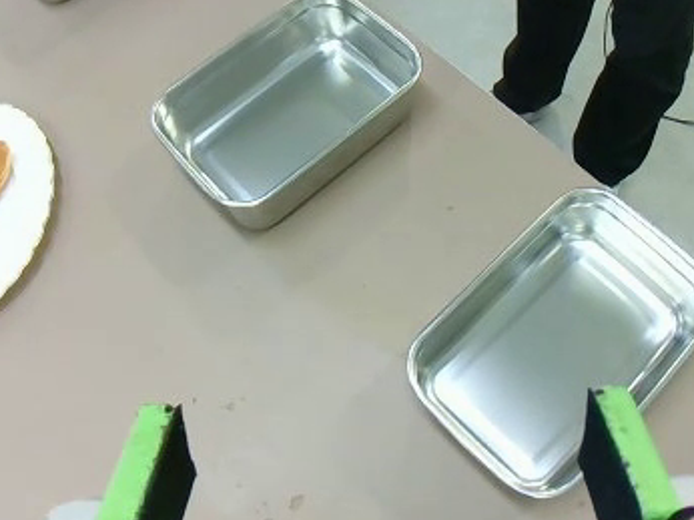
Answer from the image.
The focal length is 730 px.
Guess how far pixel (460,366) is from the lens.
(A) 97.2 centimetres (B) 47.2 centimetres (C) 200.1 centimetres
(B)
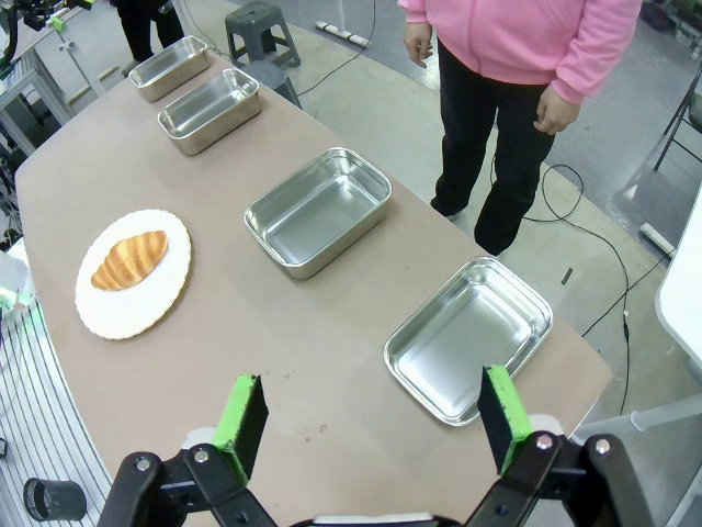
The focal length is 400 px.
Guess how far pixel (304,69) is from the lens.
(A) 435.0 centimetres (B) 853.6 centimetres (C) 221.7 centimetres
(C)
